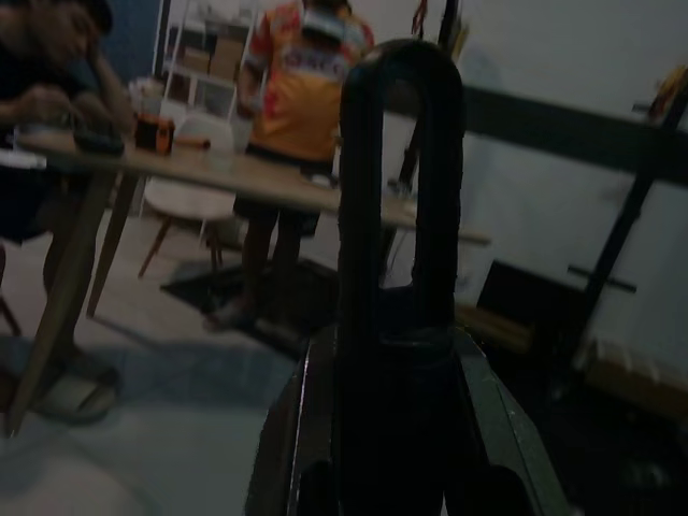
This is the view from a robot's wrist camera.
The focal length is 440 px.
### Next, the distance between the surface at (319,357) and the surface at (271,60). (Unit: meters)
About 1.542 meters.

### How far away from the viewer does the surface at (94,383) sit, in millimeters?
About 1092 millimeters.

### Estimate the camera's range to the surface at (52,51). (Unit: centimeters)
About 110.5 centimeters.

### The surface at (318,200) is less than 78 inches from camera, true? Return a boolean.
True

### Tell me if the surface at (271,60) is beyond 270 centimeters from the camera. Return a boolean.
False

